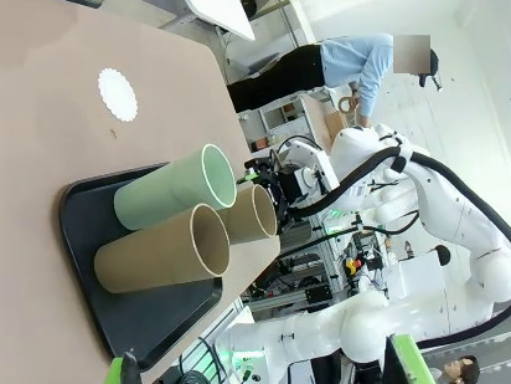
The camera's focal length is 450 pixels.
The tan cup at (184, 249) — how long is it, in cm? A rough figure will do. roughly 17 cm
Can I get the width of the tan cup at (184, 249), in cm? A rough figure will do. roughly 7 cm
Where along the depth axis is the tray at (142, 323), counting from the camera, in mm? roughly 612 mm
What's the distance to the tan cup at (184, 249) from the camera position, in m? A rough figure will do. roughly 0.49 m
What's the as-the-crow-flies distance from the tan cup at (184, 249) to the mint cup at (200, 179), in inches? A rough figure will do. roughly 4 in
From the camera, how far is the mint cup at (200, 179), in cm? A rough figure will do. roughly 55 cm
